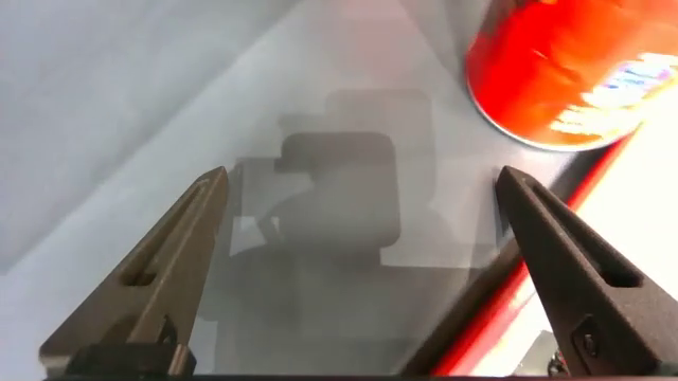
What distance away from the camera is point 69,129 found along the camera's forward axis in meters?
0.160

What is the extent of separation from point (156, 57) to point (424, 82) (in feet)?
0.414

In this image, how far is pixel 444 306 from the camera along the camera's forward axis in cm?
11.9

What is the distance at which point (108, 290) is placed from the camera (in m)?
0.078

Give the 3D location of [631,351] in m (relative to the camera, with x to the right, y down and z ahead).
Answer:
(0.059, 0.031, 0.070)

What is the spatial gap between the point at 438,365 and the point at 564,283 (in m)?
0.049

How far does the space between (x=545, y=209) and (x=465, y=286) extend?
0.037 metres

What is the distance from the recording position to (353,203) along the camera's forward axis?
0.132 meters

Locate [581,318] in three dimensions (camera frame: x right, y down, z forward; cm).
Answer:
(5.9, 2.9, 8.5)

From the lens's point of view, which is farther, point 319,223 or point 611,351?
point 319,223

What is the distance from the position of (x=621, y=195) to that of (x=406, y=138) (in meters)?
0.078

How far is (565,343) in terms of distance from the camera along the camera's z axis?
9.0 cm

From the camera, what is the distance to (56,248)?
0.466ft

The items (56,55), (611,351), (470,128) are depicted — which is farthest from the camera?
(56,55)

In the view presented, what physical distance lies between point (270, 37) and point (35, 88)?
12.1 centimetres

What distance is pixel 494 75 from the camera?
0.399 ft

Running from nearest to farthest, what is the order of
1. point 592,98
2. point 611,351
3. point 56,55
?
point 611,351, point 592,98, point 56,55

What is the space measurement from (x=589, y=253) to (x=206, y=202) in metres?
0.108

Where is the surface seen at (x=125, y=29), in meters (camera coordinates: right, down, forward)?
(-0.109, -0.086, 0.175)

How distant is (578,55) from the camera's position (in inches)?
3.72

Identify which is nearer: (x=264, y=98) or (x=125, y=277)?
(x=125, y=277)

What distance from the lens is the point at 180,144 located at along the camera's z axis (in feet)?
0.485

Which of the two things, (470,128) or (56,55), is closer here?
(470,128)
